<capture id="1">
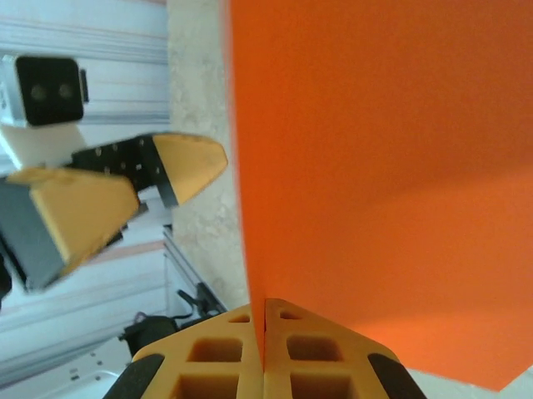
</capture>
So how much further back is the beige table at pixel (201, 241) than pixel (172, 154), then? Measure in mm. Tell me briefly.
328mm more distance.

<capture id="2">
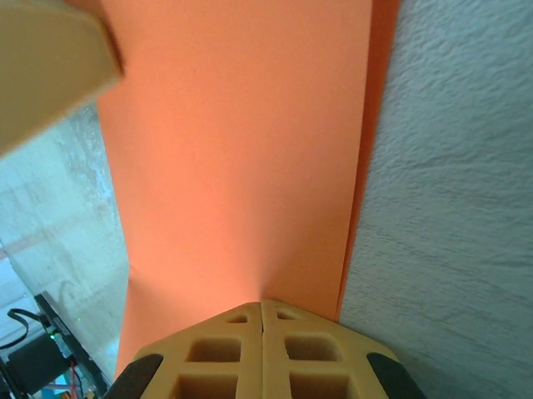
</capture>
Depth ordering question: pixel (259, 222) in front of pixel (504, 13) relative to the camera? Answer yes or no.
No

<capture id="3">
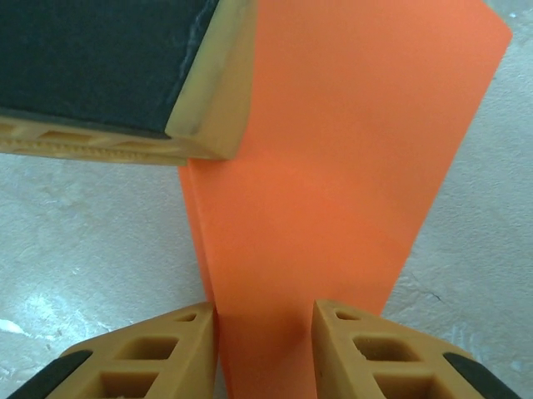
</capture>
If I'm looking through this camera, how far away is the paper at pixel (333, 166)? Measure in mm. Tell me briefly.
Close to 108mm.

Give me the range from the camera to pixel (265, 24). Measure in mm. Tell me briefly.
It's 111mm away.

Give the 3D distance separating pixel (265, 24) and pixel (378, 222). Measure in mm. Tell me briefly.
~77mm

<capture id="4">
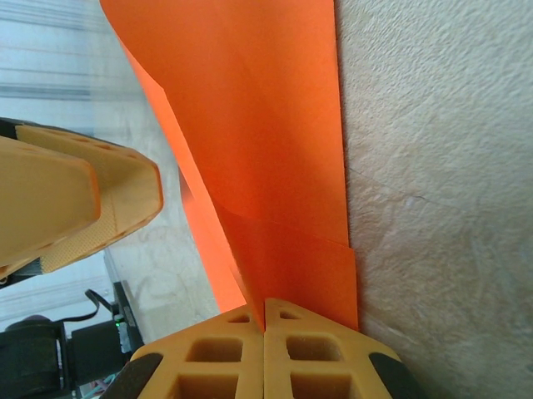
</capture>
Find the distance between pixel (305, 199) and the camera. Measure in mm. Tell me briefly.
Looks like 79mm.

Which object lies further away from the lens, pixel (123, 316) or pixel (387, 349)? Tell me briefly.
Pixel (123, 316) is farther.

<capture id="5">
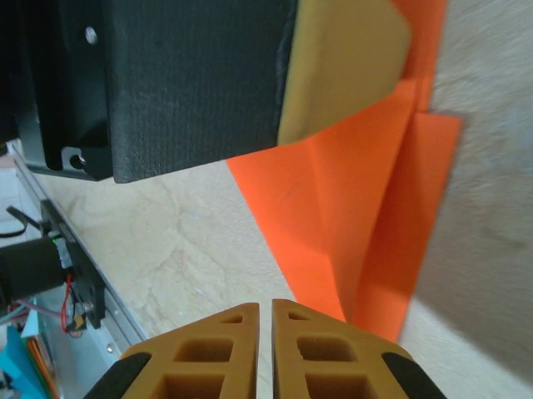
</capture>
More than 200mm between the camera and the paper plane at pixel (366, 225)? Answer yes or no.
No

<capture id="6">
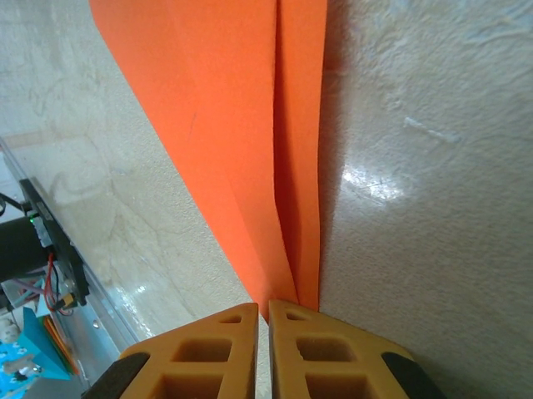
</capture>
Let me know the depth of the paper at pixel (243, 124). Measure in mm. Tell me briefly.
Approximately 75mm.

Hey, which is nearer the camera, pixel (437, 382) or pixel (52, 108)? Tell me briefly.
Pixel (437, 382), it seems.

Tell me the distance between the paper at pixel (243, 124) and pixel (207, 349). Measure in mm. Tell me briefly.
Around 51mm, point to point.

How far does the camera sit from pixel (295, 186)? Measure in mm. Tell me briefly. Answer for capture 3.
105mm.

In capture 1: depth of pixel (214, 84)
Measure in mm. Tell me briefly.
The depth is 452mm.

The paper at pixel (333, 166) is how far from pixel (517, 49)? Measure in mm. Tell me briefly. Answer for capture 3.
About 94mm.

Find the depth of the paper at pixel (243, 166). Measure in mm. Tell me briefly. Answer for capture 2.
Looks like 74mm.

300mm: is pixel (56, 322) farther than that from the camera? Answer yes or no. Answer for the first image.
Yes

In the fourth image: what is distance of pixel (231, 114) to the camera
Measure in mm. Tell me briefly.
Looks like 84mm.

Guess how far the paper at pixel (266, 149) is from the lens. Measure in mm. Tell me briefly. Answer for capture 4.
Approximately 83mm.

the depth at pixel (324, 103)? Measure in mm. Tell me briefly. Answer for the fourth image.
Looks like 73mm.

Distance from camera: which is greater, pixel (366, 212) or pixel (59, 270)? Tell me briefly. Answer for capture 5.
Pixel (59, 270) is deeper.

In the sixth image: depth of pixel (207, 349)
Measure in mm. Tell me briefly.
Around 73mm.

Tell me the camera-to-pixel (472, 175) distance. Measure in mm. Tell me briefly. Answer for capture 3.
Looks like 119mm.

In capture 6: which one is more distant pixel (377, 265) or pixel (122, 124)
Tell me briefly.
Pixel (122, 124) sits farther back.

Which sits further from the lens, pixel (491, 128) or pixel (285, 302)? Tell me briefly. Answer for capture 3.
Probably pixel (491, 128).

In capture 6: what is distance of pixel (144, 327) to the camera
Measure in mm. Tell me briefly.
215mm, roughly.

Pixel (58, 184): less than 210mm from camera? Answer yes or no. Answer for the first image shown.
Yes

